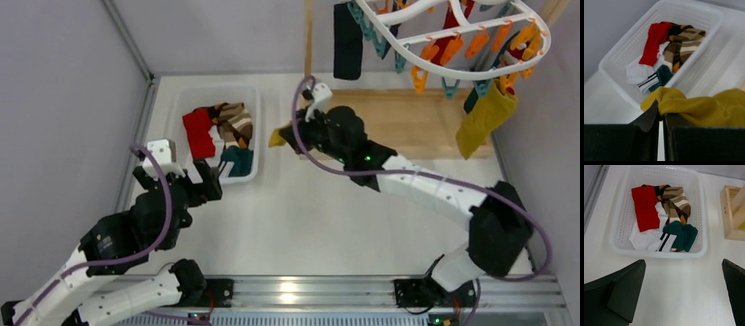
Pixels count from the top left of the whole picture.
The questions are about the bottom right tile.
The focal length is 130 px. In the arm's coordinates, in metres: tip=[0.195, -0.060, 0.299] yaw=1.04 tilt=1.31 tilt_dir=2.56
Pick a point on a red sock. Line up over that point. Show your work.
Red sock: pixel (645, 207)
Where the gripper would land: (667, 290)
Gap right in the picture ≈ -0.090 m
Gap up in the picture ≈ 0.262 m
Picture right, in the arm's axes = (cos(yaw), sin(yaw)) = (cos(1.04), sin(1.04)) = (0.506, 0.862)
Picture up, in the arm's axes = (-sin(yaw), cos(yaw)) = (-0.862, 0.506)
Move = gap right · picture right + gap up · picture up = -0.090 · (0.506, 0.862) + 0.262 · (-0.862, 0.506) = (-0.271, 0.055) m
New position = tip + move = (0.195, -0.060) + (-0.271, 0.055) = (-0.076, -0.005) m
Distance to move = √((-0.271)² + 0.055²) = 0.277 m
Already lined up (within 0.02 m)? 0.277 ≥ 0.02, so no
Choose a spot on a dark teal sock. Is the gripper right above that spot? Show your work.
Dark teal sock: pixel (681, 233)
Where the gripper would land: (667, 290)
Gap right in the picture ≈ 0.035 m
Gap up in the picture ≈ 0.170 m
Picture right, in the arm's axes = (cos(yaw), sin(yaw)) = (cos(1.04), sin(1.04)) = (0.506, 0.862)
Picture up, in the arm's axes = (-sin(yaw), cos(yaw)) = (-0.862, 0.506)
Move = gap right · picture right + gap up · picture up = 0.035 · (0.506, 0.862) + 0.170 · (-0.862, 0.506) = (-0.129, 0.116) m
New position = tip + move = (0.195, -0.060) + (-0.129, 0.116) = (0.066, 0.056) m
Distance to move = √((-0.129)² + 0.116²) = 0.173 m
Lined up (within 0.02 m)? 0.173 ≥ 0.02, so no
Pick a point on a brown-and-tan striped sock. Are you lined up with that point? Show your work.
Brown-and-tan striped sock: pixel (676, 203)
Where the gripper would land: (667, 290)
Gap right in the picture ≈ 0.017 m
Gap up in the picture ≈ 0.301 m
Picture right, in the arm's axes = (cos(yaw), sin(yaw)) = (cos(1.04), sin(1.04)) = (0.506, 0.862)
Picture up, in the arm's axes = (-sin(yaw), cos(yaw)) = (-0.862, 0.506)
Move = gap right · picture right + gap up · picture up = 0.017 · (0.506, 0.862) + 0.301 · (-0.862, 0.506) = (-0.251, 0.167) m
New position = tip + move = (0.195, -0.060) + (-0.251, 0.167) = (-0.056, 0.107) m
Distance to move = √((-0.251)² + 0.167²) = 0.301 m
Lined up (within 0.02 m)? 0.301 ≥ 0.02, so no
